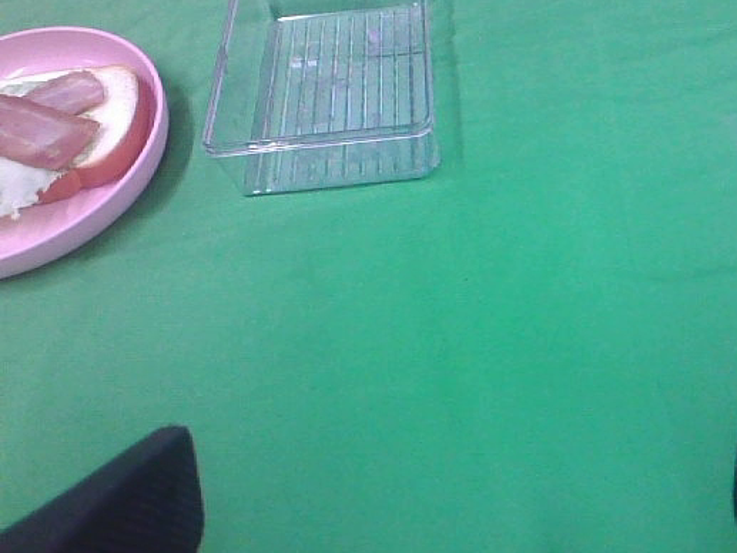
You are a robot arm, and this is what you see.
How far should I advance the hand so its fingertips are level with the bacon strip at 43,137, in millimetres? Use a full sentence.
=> Looking down the gripper's axis, the fingertips are behind the bacon strip at 43,137 by 342 mm.
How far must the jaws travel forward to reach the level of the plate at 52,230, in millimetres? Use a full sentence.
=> Counting only the direction the gripper points, the plate is ahead of the jaw tips by 314 mm.
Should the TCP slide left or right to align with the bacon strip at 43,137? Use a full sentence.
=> The bacon strip at 43,137 is positioned to the gripper's left.
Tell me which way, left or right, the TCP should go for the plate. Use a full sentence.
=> With the gripper as reference, the plate sits to the left.
